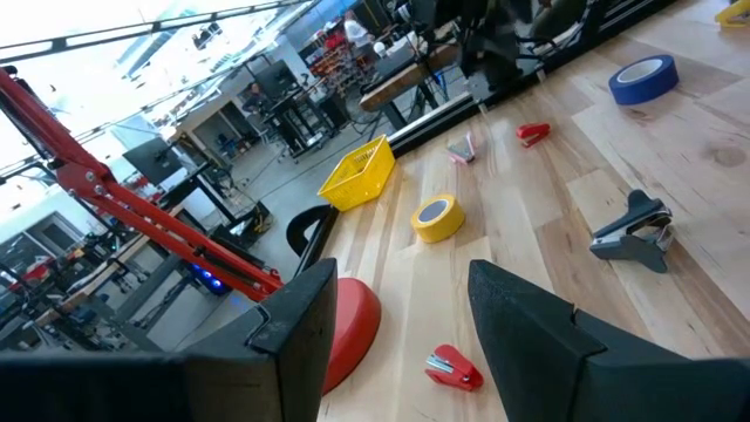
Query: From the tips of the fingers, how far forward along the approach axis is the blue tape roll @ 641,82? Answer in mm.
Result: About 335 millimetres along the axis.
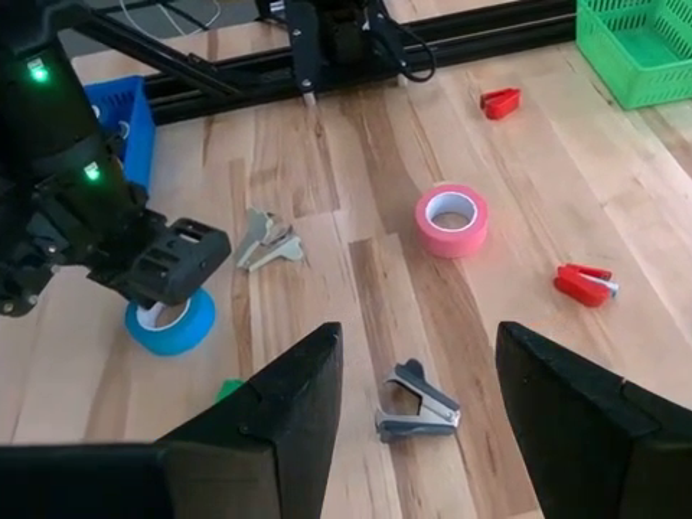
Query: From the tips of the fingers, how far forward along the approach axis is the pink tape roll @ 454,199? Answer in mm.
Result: About 300 millimetres along the axis.
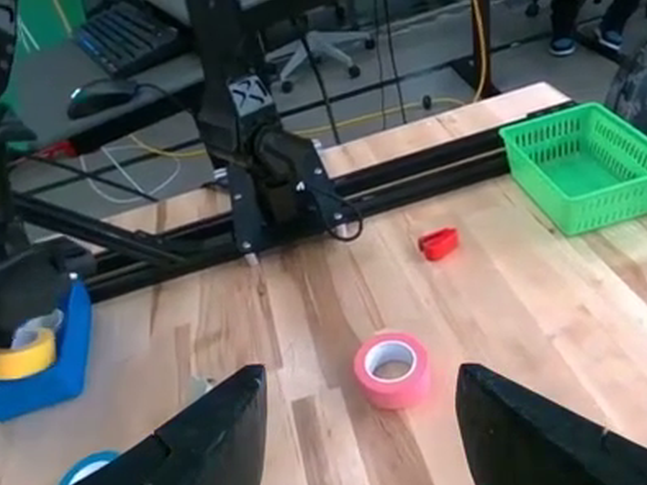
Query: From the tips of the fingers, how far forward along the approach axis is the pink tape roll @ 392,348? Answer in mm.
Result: About 311 millimetres along the axis.
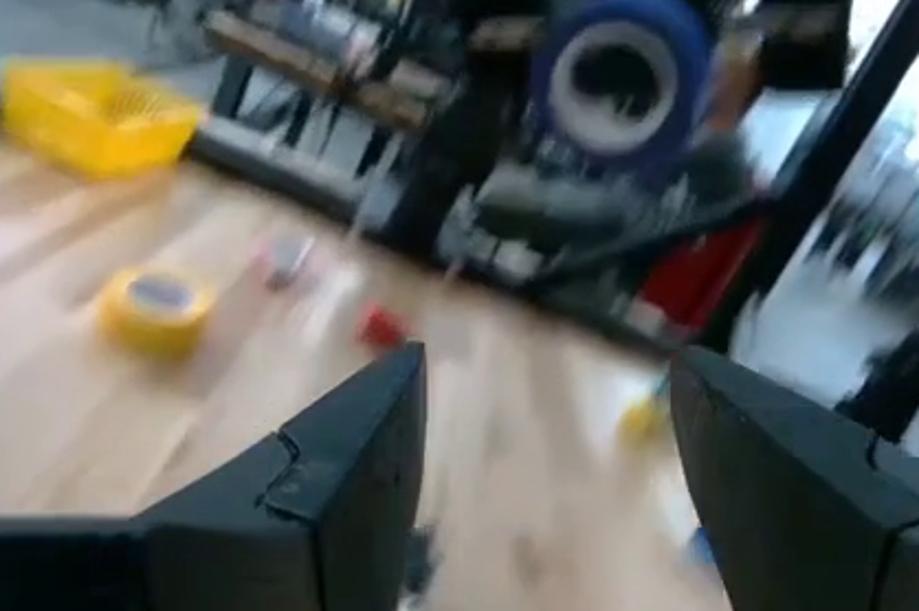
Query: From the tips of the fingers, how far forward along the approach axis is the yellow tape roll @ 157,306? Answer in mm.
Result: About 281 millimetres along the axis.
